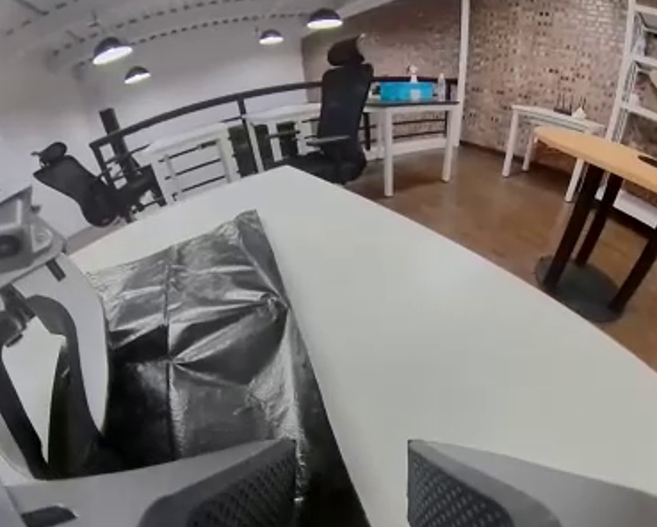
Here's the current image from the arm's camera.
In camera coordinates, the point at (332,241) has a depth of 0.27 metres.
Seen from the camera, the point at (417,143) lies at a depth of 3.68 metres.
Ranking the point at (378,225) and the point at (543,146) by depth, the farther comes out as the point at (543,146).
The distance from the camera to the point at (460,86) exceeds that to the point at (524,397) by 3.23 metres.
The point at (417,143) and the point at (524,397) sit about 4.18 metres from each other.
